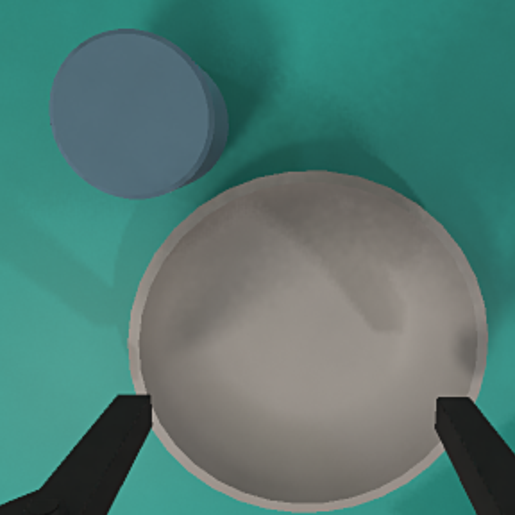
the cylinder lateral side vs the fingertips = Left
the bowl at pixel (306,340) approach-axis distance ahead of gripper = 4 centimeters
Image up/down needed from the tool axis for the cylinder = Up
the spot at pixel (388,279) distance along gripper axis = 4 centimeters
Own-frame vertical end effector shift toward the spot at pixel (388,279) = Up
